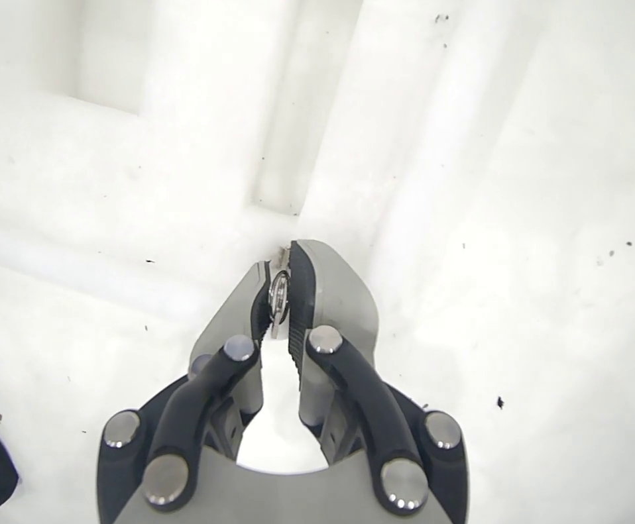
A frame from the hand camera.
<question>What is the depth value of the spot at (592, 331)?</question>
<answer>The distance from the camera to the spot at (592, 331) is 17.5 cm.</answer>
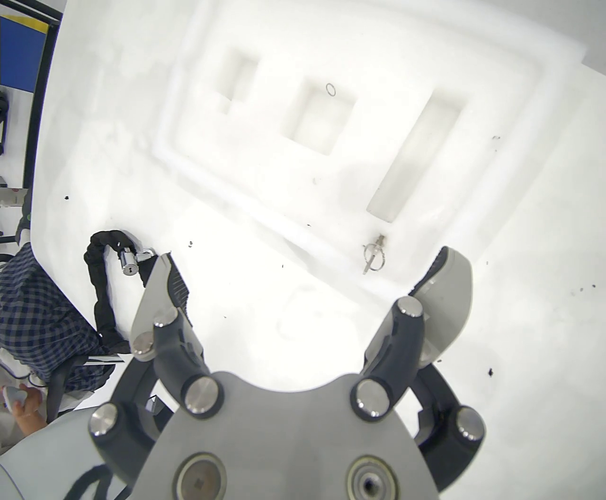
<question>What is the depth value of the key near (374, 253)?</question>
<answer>The distance from the camera to the key near (374, 253) is 18.0 cm.</answer>
